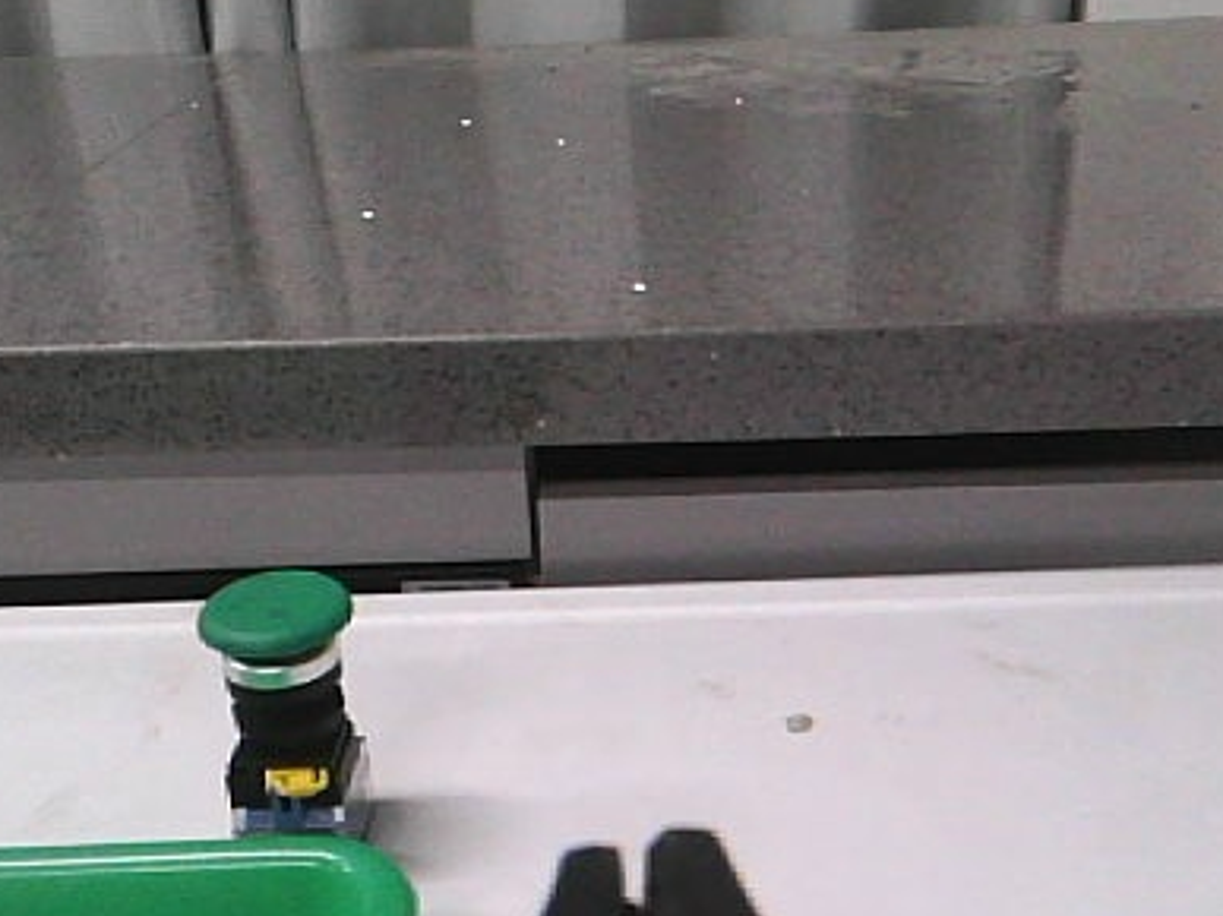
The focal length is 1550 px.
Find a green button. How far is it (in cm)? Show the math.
Location: (273, 617)
Endpoints: (200, 617), (349, 617)
Span in the image = 349 - 200 = 149 px
Actual span ≈ 3.7 cm
Distance from the camera = focal length * actual span / span in the image = 1550 * 3.7 / 149 = 38.5 cm
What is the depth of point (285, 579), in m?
0.41
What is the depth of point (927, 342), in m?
0.51
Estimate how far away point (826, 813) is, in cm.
43.9
